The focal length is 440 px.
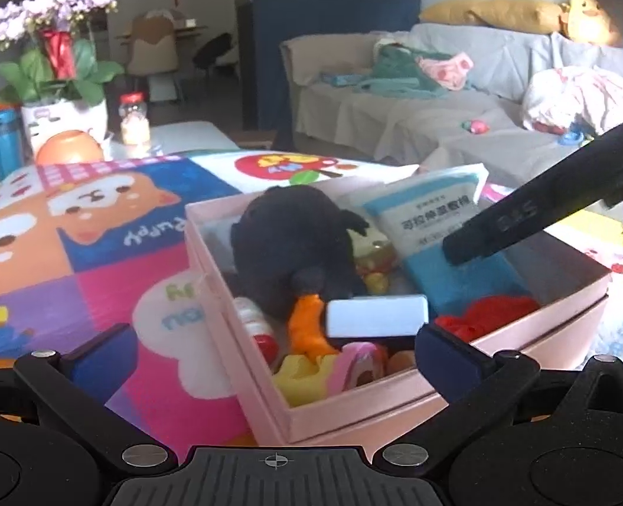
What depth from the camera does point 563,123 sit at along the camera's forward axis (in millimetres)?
1009

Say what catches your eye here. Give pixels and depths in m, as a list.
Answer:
- pink box (390,411): 0.157 m
- cartoon-print cloth (36,244): 0.343 m

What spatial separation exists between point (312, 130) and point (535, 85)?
1038mm

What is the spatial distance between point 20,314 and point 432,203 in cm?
29.6

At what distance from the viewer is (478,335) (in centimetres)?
21.1

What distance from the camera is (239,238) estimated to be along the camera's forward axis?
0.803 ft

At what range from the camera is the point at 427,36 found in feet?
6.253

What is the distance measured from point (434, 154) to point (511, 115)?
39.7cm

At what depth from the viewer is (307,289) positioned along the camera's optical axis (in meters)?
0.228

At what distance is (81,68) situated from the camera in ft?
3.365

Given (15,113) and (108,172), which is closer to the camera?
(108,172)

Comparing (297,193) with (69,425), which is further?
(297,193)

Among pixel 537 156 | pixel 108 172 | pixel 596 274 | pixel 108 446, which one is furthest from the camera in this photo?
pixel 537 156

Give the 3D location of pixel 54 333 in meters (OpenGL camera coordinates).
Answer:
(-0.170, -0.057, -0.257)

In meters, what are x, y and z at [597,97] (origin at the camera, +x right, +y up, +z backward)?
(0.759, 0.385, -0.924)

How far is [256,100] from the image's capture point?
2187 millimetres

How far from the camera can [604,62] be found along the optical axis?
3.528ft

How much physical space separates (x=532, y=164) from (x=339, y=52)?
133.9 centimetres
